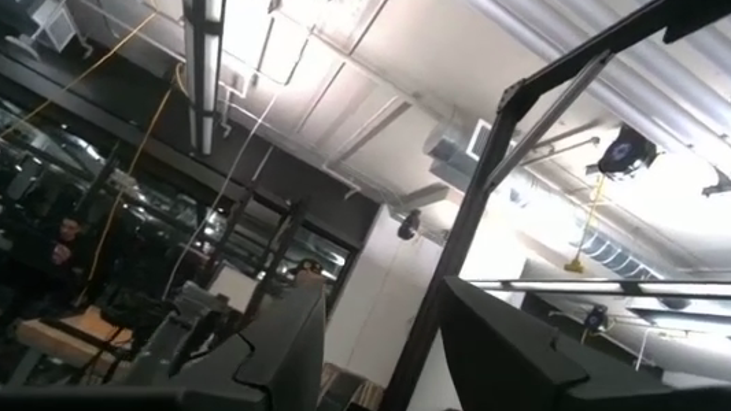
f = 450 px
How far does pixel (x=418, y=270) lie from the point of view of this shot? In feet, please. 17.2
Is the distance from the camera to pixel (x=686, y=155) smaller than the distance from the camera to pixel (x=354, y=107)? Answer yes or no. Yes.
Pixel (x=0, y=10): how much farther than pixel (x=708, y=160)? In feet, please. 8.1
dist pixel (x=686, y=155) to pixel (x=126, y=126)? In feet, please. 16.3
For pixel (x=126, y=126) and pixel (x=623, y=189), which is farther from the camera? pixel (x=126, y=126)
